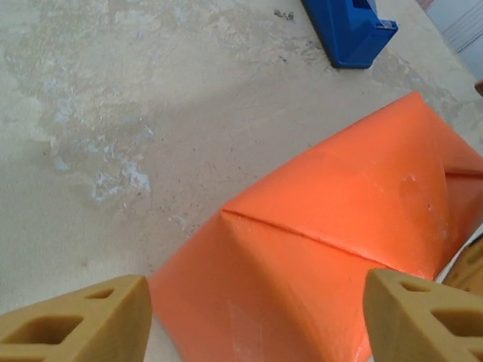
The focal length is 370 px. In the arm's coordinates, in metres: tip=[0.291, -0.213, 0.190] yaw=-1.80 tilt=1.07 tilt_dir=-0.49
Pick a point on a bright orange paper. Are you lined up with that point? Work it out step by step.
Bright orange paper: pixel (258, 299)
Going straight down, the gripper lands at: (131, 341)
Offset right in the picture ≈ 0.020 m
Offset up in the picture ≈ 0.005 m
Picture right, in the arm's axes = (cos(yaw), sin(yaw)) = (cos(-1.80), sin(-1.80)) = (-0.227, -0.974)
Picture up, in the arm's axes = (-sin(yaw), cos(yaw)) = (0.974, -0.227)
Move = offset right × picture right + offset up × picture up = 0.020 × (-0.227, -0.974) + 0.005 × (0.974, -0.227) = (0.000, -0.021) m
Target = tip + move = (0.291, -0.213) + (0.000, -0.021) = (0.291, -0.234) m
Distance to move = √(0.000² + (-0.021)²) = 0.021 m
Lined up (within 0.02 m)? 0.021 ≥ 0.02, so no
